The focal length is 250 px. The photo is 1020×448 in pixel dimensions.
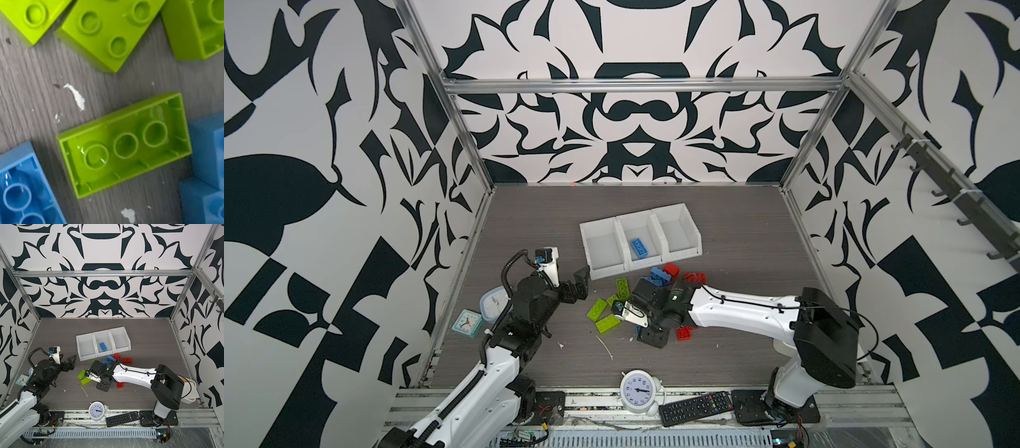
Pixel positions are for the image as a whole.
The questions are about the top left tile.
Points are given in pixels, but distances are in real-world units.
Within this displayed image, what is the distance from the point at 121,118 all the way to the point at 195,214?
7.1cm

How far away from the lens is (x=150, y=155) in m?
0.15

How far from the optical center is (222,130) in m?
0.15

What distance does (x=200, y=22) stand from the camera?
0.14 metres

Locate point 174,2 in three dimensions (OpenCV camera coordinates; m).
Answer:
(0.025, -0.045, 0.128)

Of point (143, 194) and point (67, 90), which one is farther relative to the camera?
point (143, 194)

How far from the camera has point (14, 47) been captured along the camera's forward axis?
115 mm

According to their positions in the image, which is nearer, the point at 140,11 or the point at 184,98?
the point at 140,11

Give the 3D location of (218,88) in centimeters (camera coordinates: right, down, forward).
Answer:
(5.4, -1.2, 16.6)

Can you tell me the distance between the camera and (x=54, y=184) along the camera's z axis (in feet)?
0.45

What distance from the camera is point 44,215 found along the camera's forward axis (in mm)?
117

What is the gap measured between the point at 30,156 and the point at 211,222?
0.343ft

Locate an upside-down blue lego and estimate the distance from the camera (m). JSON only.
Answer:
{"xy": [28, 216], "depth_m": 0.109}

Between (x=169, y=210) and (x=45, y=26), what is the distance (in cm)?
12.6

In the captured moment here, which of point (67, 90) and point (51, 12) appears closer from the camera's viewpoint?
point (51, 12)

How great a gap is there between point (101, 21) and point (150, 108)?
5.1 cm

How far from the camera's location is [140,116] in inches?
5.45

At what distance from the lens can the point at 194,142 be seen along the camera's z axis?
0.526 feet
